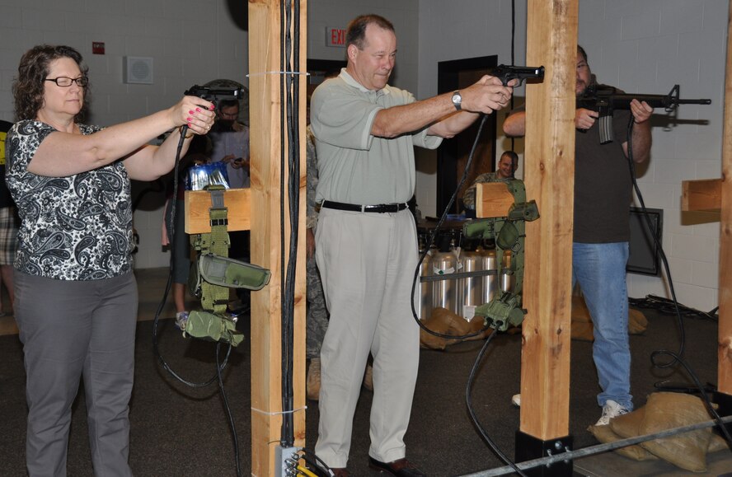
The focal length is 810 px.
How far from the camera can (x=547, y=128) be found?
284cm

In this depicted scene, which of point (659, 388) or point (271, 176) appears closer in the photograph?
point (271, 176)

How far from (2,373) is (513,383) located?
9.61ft

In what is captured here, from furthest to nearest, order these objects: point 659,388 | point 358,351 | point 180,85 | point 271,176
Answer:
1. point 180,85
2. point 659,388
3. point 358,351
4. point 271,176

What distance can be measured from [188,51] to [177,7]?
45cm

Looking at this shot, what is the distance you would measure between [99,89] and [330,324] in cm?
600

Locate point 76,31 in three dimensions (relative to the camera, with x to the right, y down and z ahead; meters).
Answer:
(-2.84, -2.03, 7.93)

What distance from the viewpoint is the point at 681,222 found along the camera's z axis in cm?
658

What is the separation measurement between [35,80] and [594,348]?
2656 millimetres

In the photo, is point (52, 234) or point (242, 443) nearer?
point (52, 234)

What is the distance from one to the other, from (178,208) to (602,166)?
3.15 m

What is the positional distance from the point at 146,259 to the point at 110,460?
6074 millimetres

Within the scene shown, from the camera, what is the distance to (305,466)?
7.97 feet

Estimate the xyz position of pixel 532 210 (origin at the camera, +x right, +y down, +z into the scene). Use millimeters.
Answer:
(588, -99, 2852)

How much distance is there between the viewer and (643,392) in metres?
4.37

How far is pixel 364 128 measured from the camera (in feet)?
9.24

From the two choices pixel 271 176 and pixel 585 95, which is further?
pixel 585 95

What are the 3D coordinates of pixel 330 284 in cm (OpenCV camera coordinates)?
(-13, 17, 301)

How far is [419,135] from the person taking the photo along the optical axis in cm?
314

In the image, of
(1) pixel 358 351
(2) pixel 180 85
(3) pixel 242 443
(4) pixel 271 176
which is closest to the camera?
(4) pixel 271 176

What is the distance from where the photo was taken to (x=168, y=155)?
2568mm

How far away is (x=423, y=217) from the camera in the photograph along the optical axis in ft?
32.0

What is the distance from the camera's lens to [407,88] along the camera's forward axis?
977 centimetres
